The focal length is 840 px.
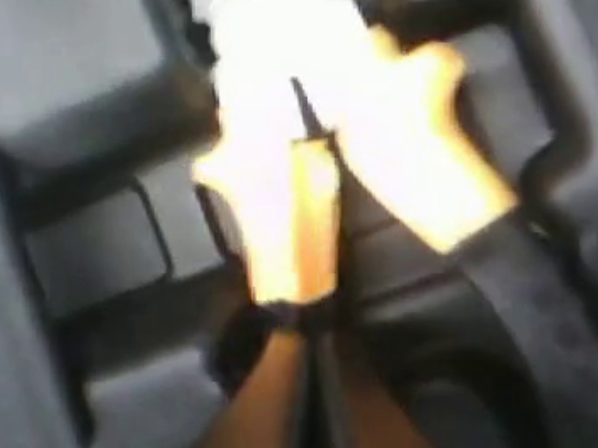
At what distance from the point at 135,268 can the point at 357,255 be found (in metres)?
0.044

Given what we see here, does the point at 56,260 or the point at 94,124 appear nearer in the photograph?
the point at 94,124

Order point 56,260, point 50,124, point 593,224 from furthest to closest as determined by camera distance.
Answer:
point 56,260 > point 50,124 > point 593,224

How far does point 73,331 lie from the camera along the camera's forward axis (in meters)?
0.148

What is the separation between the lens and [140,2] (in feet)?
0.414

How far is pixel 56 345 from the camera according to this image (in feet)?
0.453

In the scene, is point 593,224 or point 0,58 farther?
point 0,58

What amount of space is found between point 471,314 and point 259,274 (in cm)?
3.2

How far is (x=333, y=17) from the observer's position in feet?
0.395

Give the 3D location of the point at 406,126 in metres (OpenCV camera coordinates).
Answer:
(0.015, -0.014, 0.117)

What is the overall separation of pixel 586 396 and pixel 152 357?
2.50 inches

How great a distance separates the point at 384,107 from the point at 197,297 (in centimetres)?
4.7

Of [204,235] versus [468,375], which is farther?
[204,235]

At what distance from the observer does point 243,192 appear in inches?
5.05

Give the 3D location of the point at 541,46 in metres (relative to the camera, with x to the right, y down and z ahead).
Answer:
(0.032, -0.024, 0.111)

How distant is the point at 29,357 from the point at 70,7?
56mm

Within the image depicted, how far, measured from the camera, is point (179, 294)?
0.474 ft

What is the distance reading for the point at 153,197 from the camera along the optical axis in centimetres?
14.9

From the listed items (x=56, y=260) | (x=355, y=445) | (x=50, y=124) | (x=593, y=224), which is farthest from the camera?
(x=56, y=260)

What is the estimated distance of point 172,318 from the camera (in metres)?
0.138

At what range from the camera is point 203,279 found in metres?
0.145

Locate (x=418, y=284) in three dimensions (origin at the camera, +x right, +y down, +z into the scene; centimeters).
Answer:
(1.8, 0.9, 12.7)
